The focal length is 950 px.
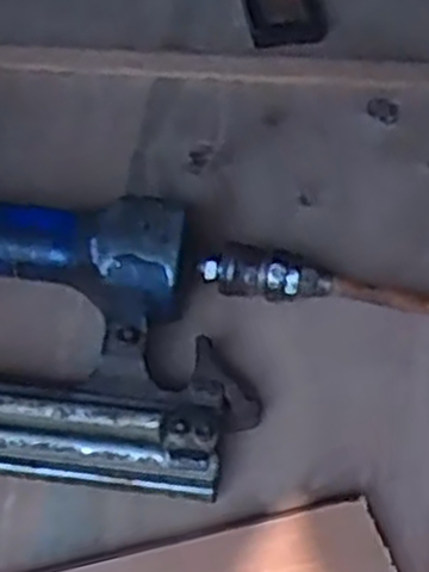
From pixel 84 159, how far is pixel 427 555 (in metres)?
0.29

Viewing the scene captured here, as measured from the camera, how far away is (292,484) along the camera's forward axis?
1.226 ft

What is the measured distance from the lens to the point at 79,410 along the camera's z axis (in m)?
0.37

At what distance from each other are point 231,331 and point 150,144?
145 millimetres

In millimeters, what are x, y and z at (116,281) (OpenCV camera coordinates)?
(-42, -1, 407)

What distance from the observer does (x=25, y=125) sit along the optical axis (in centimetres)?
54.9

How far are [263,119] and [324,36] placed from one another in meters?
0.09

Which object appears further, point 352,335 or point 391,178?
point 391,178

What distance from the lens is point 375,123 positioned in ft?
1.78

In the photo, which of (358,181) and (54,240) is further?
(358,181)

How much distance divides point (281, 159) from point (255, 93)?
5.7cm

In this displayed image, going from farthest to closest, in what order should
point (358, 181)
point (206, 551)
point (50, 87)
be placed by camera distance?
point (50, 87) → point (358, 181) → point (206, 551)

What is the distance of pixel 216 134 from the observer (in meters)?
0.54

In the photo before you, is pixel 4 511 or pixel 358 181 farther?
pixel 358 181

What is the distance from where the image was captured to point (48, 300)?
17.50 inches

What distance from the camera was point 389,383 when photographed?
1.352 feet

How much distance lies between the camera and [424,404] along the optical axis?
402 millimetres

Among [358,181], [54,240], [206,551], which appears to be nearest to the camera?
[206,551]

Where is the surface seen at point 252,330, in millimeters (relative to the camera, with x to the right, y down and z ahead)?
(17, 21, 437)

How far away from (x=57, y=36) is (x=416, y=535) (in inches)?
15.22

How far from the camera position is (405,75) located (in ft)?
1.84

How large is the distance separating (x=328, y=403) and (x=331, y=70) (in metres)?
0.23

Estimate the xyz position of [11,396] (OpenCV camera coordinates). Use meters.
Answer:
(-0.081, 0.044, 0.374)
